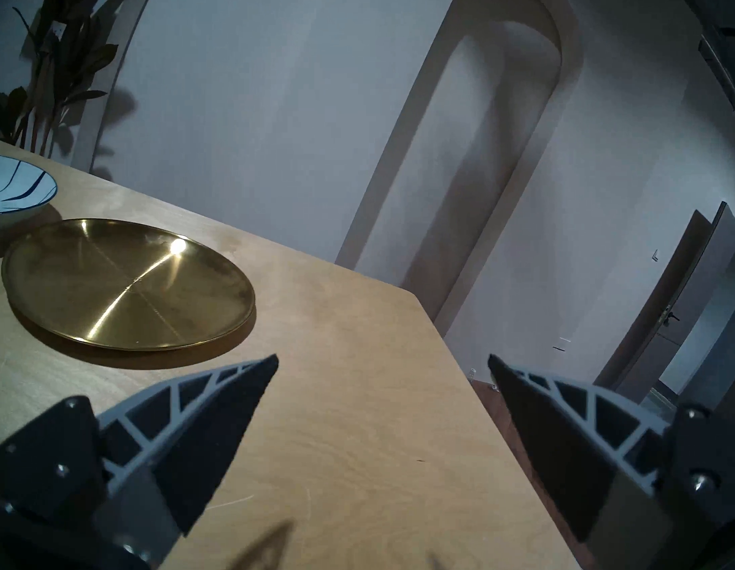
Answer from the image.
Input: I'd like to know which is nearer the camera: the surface at column 629, row 57 or the gold plate at pixel column 127, row 283.
Output: the gold plate at pixel column 127, row 283
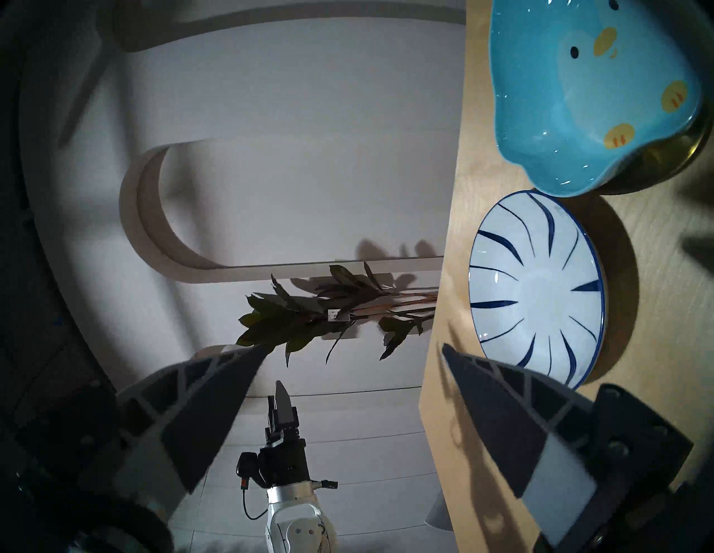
Input: I'd like to know which is nearer the camera: the surface at column 383, row 436 or the surface at column 388, row 12.
Output: the surface at column 388, row 12
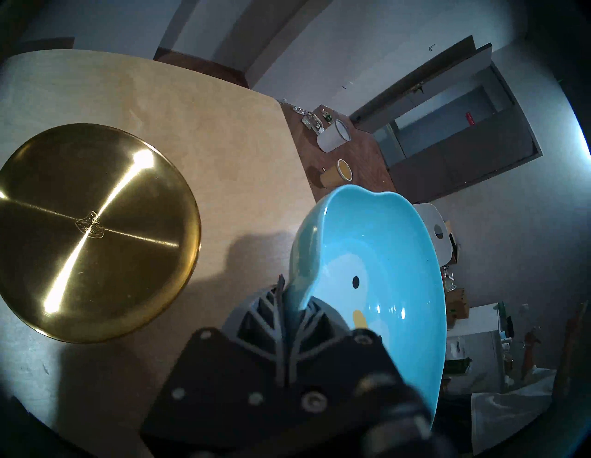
Input: I'd like to know which is nearer the camera: the surface at column 336, row 66 or the gold metal plate at pixel column 92, row 230.
Output: the gold metal plate at pixel column 92, row 230
